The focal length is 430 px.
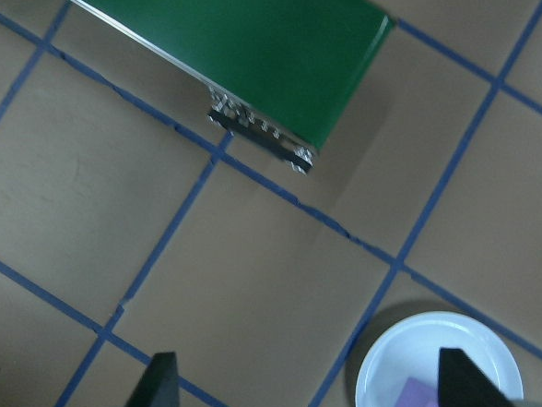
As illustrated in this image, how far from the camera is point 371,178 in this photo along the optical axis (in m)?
0.506

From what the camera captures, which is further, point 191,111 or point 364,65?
point 191,111

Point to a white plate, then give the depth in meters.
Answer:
[382,359], 0.477 meters

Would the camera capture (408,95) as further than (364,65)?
Yes

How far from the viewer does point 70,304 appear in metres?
0.490

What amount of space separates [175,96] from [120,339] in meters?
0.287

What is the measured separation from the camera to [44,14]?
0.510 meters

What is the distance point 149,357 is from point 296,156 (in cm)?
28.0

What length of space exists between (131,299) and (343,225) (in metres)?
0.258

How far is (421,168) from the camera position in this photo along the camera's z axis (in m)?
0.494

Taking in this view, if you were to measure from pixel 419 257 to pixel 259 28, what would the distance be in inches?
11.92

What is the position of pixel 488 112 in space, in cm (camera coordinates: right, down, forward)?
(25.5, -10.7, 49.7)

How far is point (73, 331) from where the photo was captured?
0.481 m

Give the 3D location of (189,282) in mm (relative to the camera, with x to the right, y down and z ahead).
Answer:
(-95, 93, 498)

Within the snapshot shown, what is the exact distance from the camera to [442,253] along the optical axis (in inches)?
19.17

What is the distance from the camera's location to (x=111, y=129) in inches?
20.03

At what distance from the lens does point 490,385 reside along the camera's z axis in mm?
119
